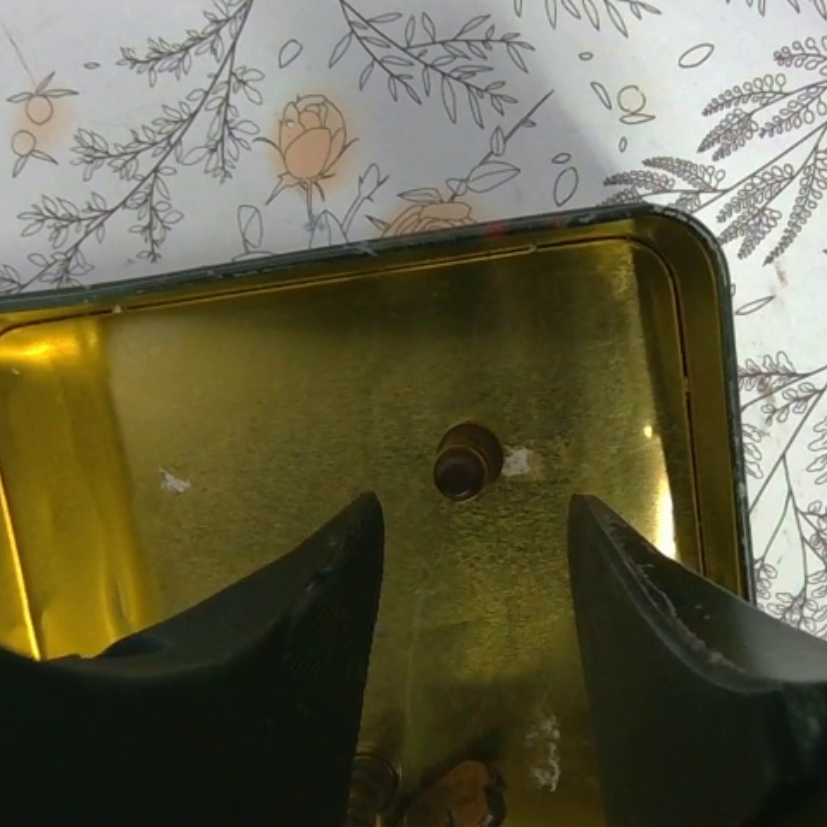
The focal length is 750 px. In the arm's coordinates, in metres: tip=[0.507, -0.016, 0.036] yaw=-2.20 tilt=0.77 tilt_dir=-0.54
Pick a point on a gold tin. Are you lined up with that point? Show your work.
Gold tin: pixel (74, 448)
Going straight down, the gripper lands at: (485, 493)
Error right in the picture: about -0.102 m
Error up in the picture: about 0.008 m
Picture right, in the arm's axes = (cos(yaw), sin(yaw)) = (cos(-2.20), sin(-2.20)) = (-0.589, -0.808)
Picture up, in the arm's axes = (-sin(yaw), cos(yaw)) = (0.808, -0.589)
Move = error right * picture right + error up * picture up = -0.102 * (-0.589, -0.808) + 0.008 * (0.808, -0.589) = (0.067, 0.078) m
New position = tip + move = (0.507, -0.016) + (0.067, 0.078) = (0.574, 0.062) m
Length of the move = sqrt(0.067^2 + 0.078^2) = 0.103 m
Lined up (within 0.02 m)? 0.103 >= 0.02, so no
